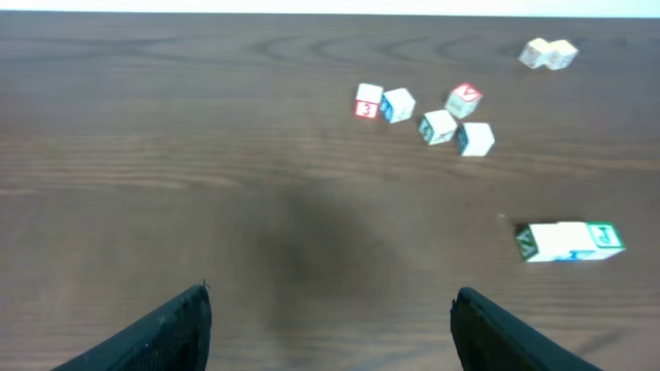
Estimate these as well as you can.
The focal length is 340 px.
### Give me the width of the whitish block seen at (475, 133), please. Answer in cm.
It measures about 4.2 cm.

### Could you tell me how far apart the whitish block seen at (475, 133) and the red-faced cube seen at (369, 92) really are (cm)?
Approximately 14.0 cm.

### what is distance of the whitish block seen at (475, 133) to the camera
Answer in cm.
Looks like 40.1 cm.

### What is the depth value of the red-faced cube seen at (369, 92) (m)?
Around 0.429 m.

